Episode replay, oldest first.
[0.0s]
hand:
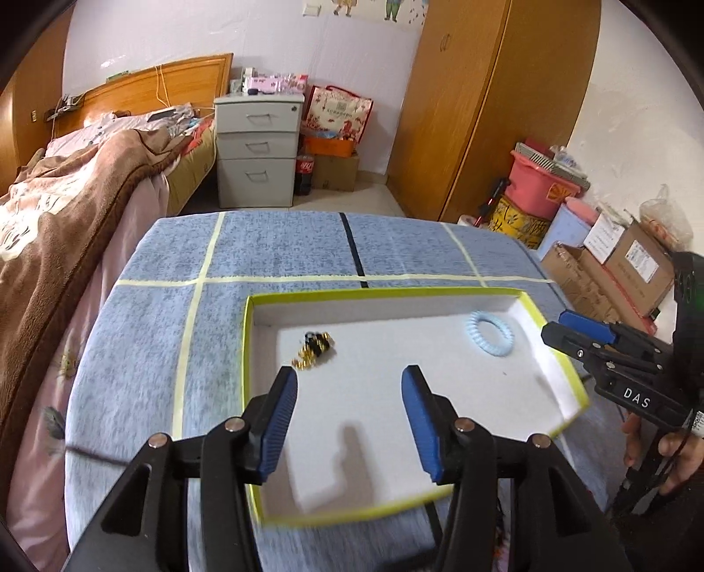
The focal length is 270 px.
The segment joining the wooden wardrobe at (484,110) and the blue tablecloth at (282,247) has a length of 96.6cm.
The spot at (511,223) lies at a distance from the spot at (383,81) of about 113.9cm.
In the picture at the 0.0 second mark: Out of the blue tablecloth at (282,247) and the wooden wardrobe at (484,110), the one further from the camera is the wooden wardrobe.
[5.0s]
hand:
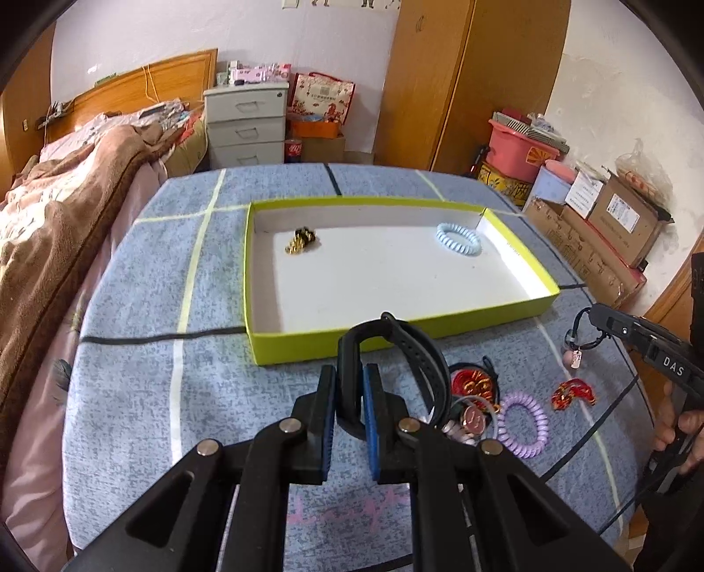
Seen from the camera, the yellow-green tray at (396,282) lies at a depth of 22.5cm.
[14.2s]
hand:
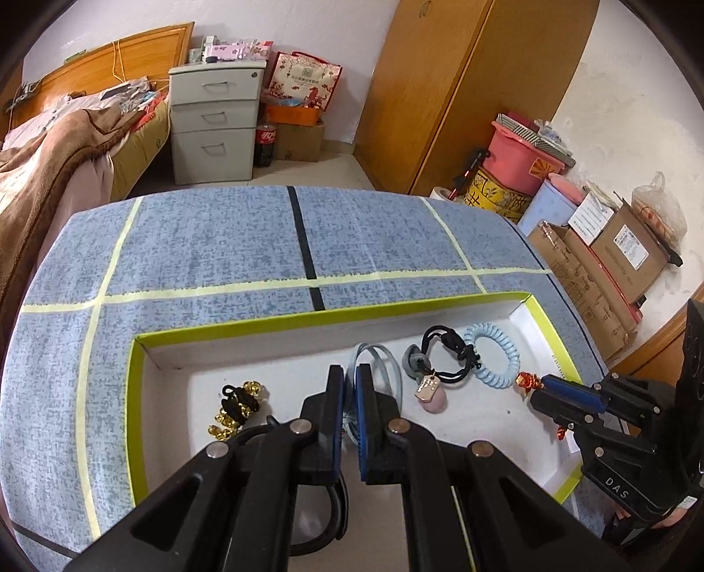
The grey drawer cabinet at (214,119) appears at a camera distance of 82.0cm.
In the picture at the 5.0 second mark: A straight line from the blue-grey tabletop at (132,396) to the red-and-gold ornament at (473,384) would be 22.3cm long.
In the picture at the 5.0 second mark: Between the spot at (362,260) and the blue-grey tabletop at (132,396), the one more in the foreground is the blue-grey tabletop at (132,396).
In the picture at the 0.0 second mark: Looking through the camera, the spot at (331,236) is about 30.4cm away.
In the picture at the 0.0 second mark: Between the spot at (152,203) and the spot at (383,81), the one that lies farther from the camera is the spot at (383,81).
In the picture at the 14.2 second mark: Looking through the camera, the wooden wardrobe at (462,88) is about 64.2cm away.
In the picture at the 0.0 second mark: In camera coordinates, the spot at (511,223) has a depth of 92.2cm.
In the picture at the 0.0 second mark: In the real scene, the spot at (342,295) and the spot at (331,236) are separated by 12.0cm, point to point.
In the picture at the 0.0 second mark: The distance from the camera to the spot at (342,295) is 20.8cm.
